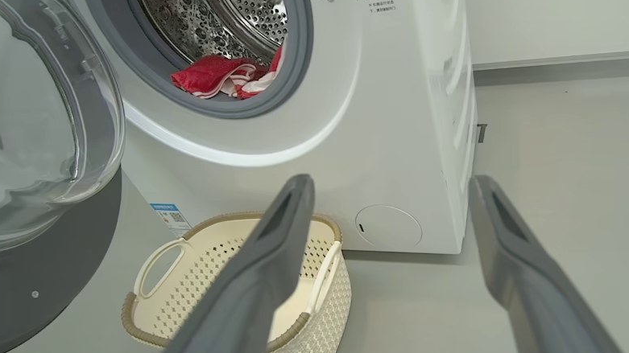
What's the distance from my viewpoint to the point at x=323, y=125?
About 530 mm
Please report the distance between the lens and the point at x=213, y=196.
About 698 mm
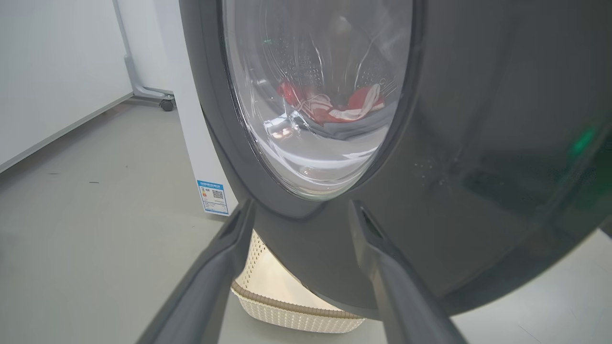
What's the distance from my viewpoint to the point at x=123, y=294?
About 464 mm
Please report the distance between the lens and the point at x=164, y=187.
About 714 mm
